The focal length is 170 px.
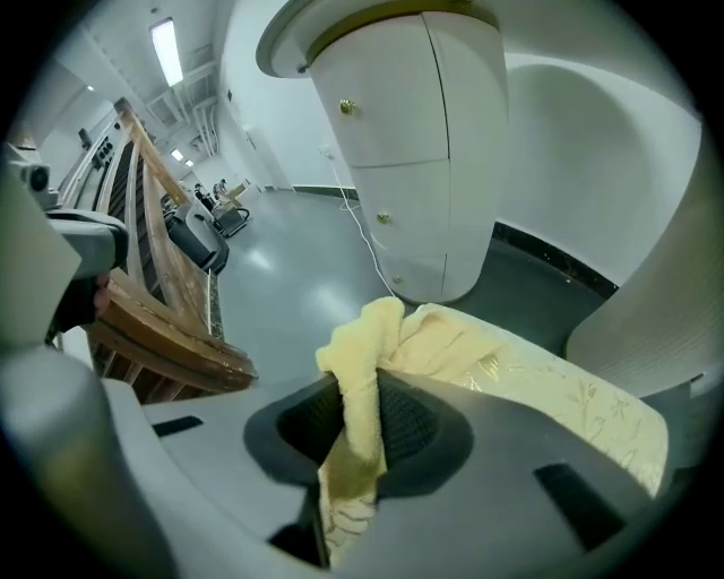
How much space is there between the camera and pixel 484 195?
271 mm

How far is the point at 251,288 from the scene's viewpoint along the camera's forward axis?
1025mm

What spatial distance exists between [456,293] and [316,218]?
4.001 feet

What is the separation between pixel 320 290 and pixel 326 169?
1.140 meters

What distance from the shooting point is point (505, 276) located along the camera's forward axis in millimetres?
560

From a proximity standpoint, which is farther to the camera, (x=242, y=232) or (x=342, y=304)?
(x=242, y=232)

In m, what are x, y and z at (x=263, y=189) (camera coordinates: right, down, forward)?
(-2.127, -2.109, 3.087)

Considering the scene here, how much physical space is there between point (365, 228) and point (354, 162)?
0.724 m

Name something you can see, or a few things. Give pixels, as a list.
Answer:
- yellow cloth [365, 338]

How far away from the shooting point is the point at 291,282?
0.938m

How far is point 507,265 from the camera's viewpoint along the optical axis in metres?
0.581

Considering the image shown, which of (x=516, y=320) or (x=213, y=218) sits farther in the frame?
(x=213, y=218)

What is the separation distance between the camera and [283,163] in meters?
1.770

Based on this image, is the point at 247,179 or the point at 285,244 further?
the point at 247,179

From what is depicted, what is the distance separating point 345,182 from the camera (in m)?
1.251

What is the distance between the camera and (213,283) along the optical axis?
115.3 cm

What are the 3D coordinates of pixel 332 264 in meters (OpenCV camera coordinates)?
(-0.162, -0.126, 0.917)

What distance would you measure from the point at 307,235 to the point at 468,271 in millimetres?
1095
